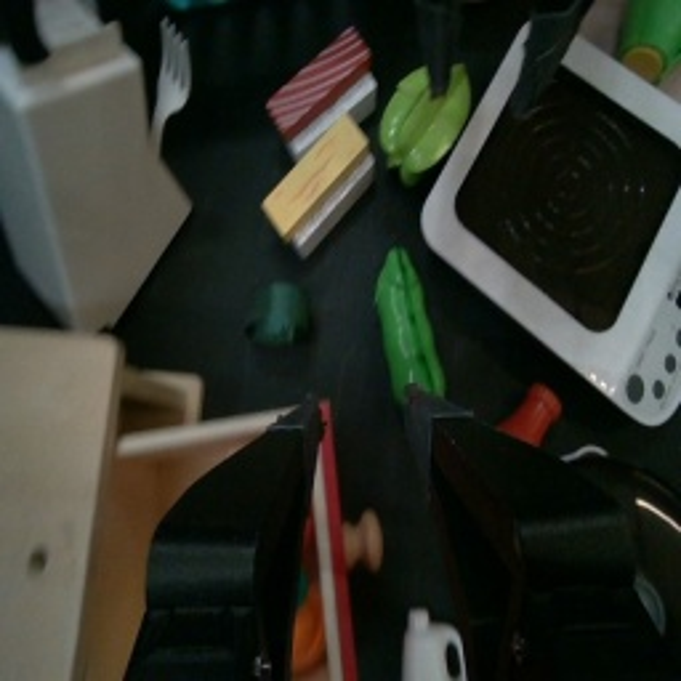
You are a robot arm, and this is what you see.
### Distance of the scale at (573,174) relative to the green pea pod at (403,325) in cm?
14.1

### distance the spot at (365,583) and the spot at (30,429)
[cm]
19.1

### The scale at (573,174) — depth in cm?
27.9

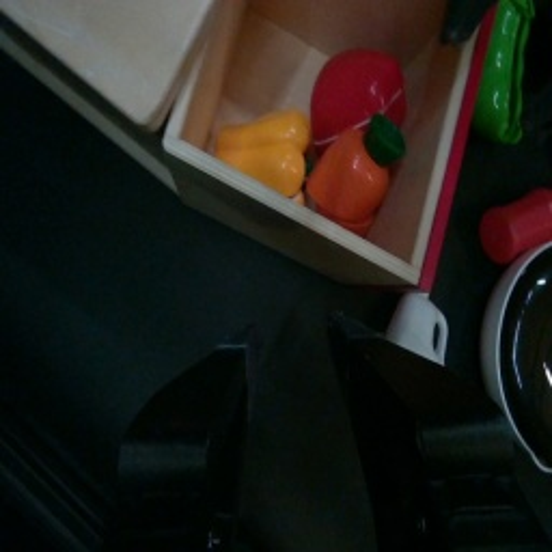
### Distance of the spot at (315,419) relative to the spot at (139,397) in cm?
10.6

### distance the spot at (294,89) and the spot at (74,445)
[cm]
20.6

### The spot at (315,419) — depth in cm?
20.8

